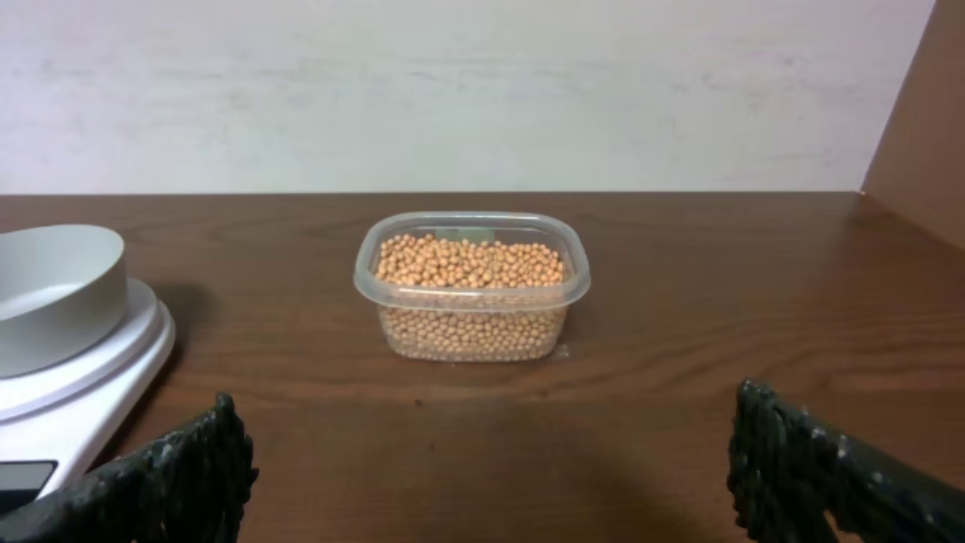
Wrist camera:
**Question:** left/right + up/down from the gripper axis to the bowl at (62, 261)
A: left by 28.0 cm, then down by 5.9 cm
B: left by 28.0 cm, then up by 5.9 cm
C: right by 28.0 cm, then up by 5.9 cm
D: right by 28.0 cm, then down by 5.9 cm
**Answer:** A

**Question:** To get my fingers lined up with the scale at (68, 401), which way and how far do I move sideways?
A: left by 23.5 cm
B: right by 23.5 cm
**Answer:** A

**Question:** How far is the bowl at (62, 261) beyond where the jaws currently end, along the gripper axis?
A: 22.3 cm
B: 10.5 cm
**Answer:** A

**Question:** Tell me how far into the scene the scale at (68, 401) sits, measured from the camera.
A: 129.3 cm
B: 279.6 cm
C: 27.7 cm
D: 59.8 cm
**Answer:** C

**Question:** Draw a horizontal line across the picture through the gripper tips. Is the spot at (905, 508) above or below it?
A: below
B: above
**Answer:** A

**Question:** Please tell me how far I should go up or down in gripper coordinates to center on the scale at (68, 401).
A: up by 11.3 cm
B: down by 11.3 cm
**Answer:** B

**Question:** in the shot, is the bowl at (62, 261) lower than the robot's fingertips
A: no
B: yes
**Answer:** A

